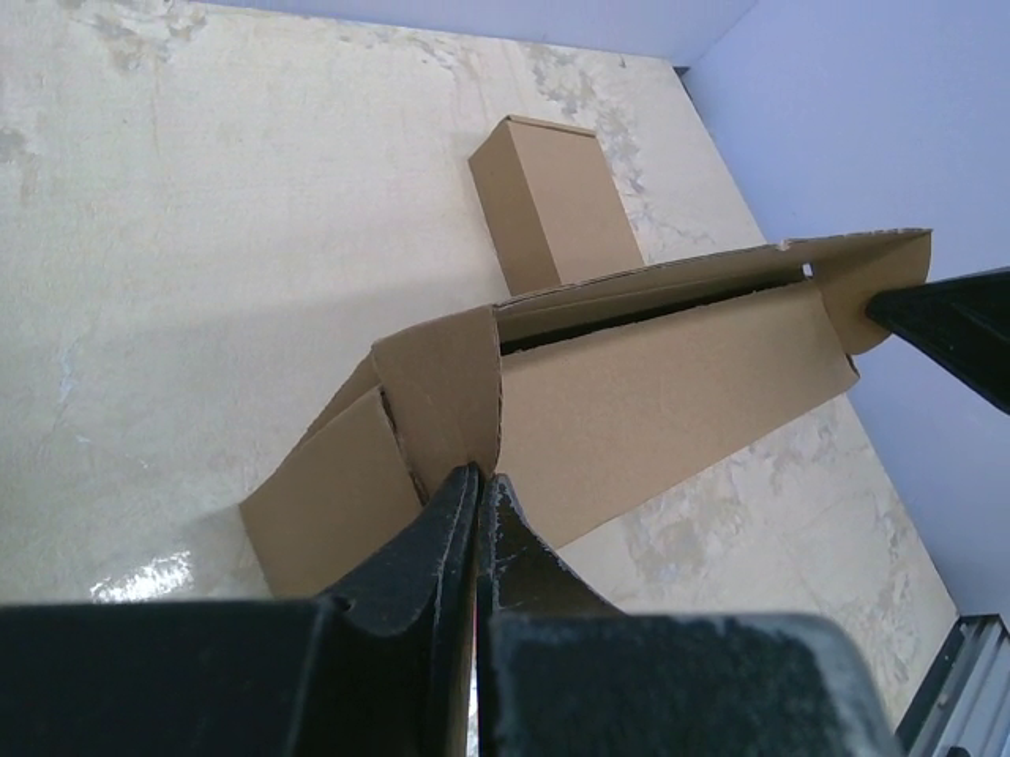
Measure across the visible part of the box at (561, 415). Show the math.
True size ≈ 30.7 cm
Edge pixels: (254, 492), (885, 335)
Size in pixels = √((885 − 254)² + (492 − 335)²) = 650 px
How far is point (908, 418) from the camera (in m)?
0.661
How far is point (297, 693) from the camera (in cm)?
3.2
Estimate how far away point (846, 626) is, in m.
0.535
